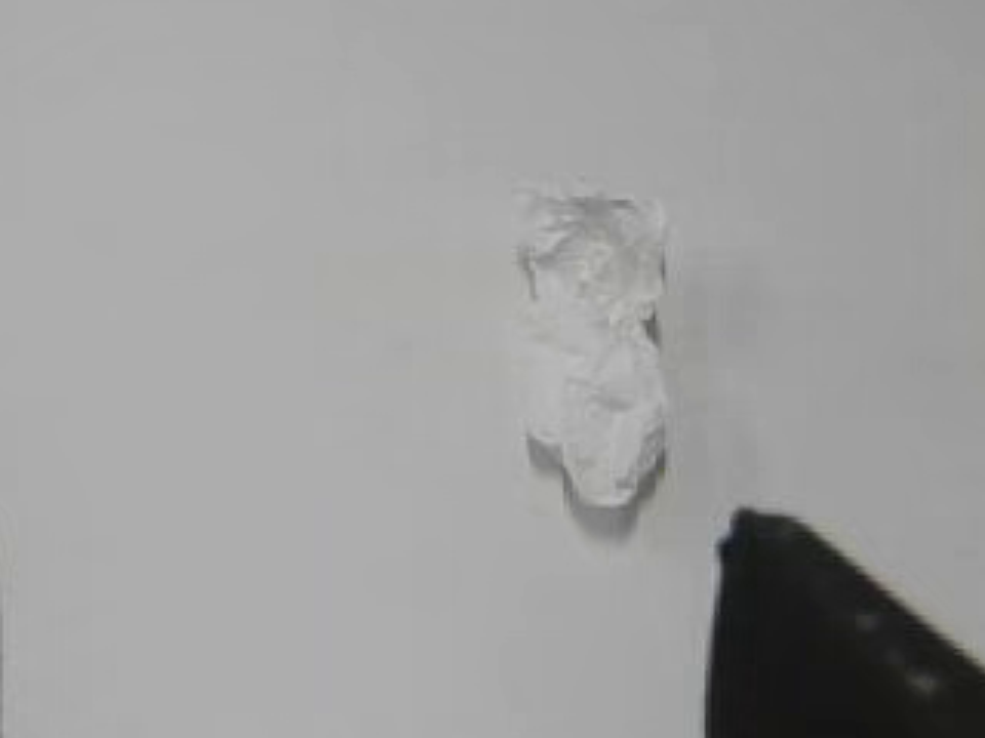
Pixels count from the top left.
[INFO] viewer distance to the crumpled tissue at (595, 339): 41 centimetres
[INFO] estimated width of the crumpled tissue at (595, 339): 4 centimetres
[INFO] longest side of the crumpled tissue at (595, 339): 9 centimetres
